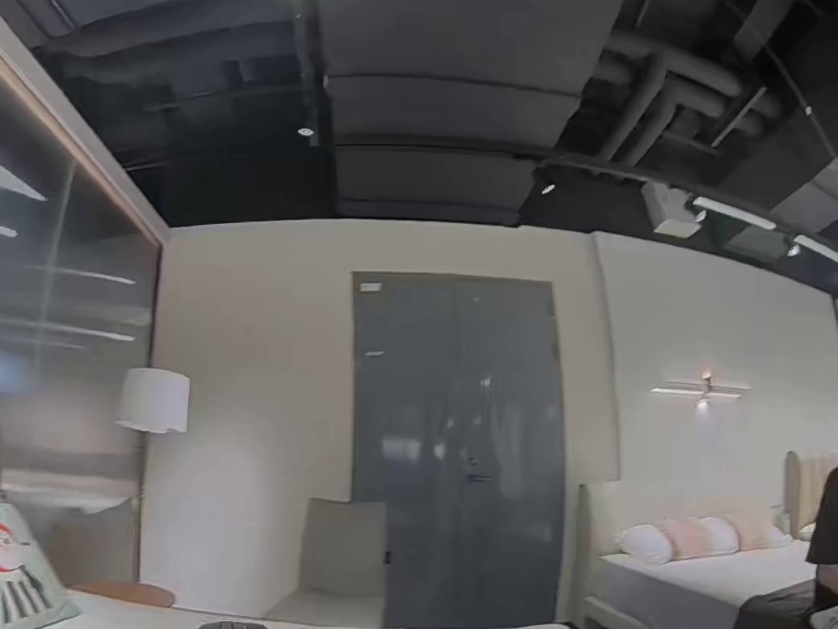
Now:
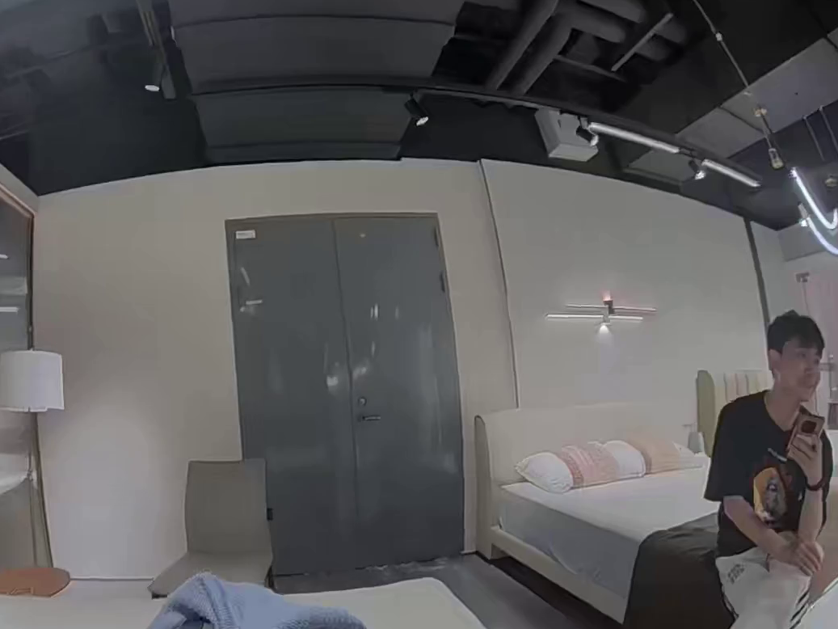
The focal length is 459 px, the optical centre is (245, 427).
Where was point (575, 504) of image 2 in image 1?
[675, 572]
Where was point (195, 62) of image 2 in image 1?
[340, 113]
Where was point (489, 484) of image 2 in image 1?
[588, 554]
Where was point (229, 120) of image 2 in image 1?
[365, 174]
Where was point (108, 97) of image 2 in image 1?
[241, 142]
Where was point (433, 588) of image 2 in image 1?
out of view
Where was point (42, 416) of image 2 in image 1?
[157, 441]
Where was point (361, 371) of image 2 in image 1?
[474, 430]
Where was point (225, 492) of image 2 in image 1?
[344, 531]
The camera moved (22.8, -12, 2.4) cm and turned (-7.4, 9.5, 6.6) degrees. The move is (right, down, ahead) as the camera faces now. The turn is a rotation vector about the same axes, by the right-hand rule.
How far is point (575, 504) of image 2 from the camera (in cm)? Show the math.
In image 1: (675, 572)
Lens distortion: too large to triangulate
Depth ≈ 185.1 cm
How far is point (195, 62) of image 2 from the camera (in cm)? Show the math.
In image 1: (340, 113)
Lens distortion: too large to triangulate
Depth ≈ 179.2 cm
